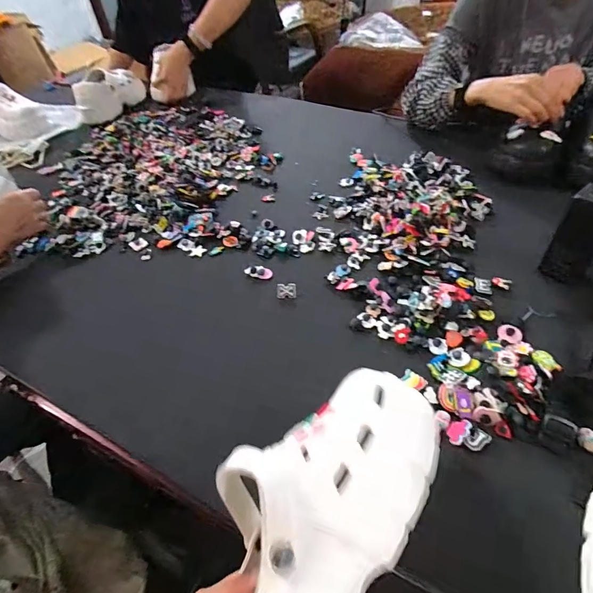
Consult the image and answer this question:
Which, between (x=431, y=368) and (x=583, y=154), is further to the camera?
(x=583, y=154)

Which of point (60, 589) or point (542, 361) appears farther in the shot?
point (60, 589)

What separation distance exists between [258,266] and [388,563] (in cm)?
43.8

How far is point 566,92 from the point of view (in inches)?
28.46

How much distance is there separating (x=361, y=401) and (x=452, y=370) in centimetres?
20.5

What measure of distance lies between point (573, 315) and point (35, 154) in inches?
46.23

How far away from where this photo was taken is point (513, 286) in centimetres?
55.5

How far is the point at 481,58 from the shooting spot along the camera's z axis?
911mm

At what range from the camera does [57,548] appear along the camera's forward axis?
1.826 ft

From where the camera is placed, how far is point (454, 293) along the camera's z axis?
0.529 m

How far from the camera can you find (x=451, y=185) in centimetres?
73.7

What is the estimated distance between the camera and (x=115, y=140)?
98.6cm

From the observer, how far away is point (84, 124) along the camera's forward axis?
1067 millimetres

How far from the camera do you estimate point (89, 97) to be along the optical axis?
1.054 m

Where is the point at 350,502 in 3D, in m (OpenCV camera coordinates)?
(0.038, 0.144, 0.271)

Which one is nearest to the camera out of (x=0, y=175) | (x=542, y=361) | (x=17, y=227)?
(x=542, y=361)

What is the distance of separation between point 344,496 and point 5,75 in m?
2.423

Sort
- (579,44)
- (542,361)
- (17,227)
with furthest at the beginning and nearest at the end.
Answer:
(579,44) > (17,227) > (542,361)

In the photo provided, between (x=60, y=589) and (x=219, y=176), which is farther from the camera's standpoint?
(x=219, y=176)

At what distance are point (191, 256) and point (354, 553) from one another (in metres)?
0.519

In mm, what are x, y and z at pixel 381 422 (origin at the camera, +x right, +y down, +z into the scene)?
(65, 96, 294)

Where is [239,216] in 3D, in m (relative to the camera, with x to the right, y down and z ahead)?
(-0.107, -0.151, 0.731)

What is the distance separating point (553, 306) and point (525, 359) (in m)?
0.108
